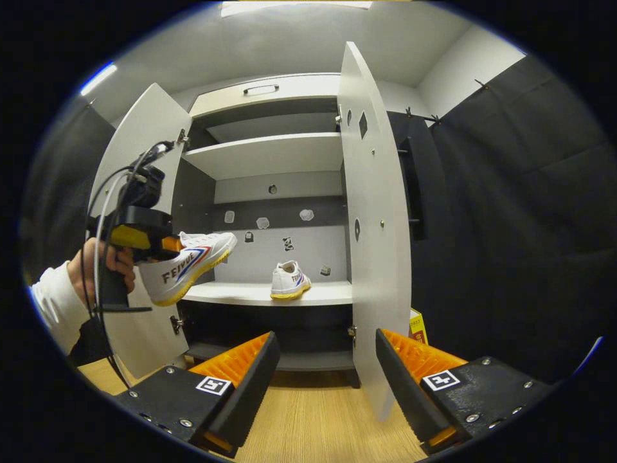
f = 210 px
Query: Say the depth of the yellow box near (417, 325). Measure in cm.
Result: The yellow box near (417, 325) sits about 39.4 cm away.
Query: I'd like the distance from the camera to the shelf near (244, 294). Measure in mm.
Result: Somewhere near 489 mm.
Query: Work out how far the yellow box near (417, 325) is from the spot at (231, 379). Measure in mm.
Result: I get 467 mm.
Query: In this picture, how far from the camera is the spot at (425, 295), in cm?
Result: That's 75.9 cm.
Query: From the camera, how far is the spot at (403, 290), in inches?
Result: Roughly 6.5 in.
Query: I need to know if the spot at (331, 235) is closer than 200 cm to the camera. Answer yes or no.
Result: yes
